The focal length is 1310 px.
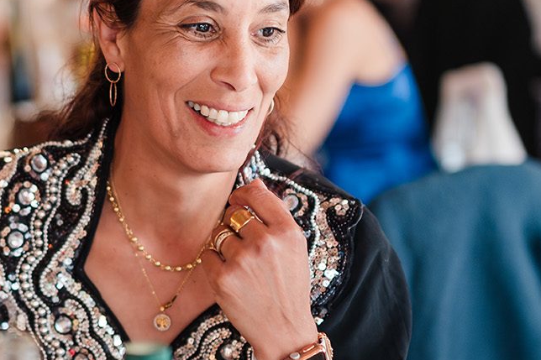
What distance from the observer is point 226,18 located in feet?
4.84

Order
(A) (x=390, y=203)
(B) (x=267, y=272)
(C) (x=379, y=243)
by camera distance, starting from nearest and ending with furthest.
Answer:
(B) (x=267, y=272), (C) (x=379, y=243), (A) (x=390, y=203)

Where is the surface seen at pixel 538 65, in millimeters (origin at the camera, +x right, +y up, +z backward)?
(1305, 556, -6496)

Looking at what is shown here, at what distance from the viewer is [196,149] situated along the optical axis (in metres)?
1.50

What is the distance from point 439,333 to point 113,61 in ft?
3.23

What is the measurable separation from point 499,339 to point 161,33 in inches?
47.6

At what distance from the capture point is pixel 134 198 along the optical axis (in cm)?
159

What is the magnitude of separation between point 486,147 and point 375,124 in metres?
0.34

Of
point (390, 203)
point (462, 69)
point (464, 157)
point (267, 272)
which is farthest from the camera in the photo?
point (462, 69)

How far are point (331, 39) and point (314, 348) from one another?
2.23 meters

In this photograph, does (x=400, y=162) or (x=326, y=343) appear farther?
(x=400, y=162)

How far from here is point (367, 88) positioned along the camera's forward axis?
3512 millimetres

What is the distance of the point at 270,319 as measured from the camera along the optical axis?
4.17 feet

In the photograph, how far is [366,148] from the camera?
351 cm

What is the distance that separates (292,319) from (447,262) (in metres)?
1.11

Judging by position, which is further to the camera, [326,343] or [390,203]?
[390,203]

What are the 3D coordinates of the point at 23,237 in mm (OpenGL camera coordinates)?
(-291, -67, -1534)

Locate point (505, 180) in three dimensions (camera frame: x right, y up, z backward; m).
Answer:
(0.43, 0.00, -2.41)

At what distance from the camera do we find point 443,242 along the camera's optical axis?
7.70ft

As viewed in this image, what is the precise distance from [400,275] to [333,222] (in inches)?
4.1

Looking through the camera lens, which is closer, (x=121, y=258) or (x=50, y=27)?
(x=121, y=258)

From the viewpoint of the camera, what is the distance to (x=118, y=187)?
160cm

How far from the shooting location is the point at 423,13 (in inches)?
237
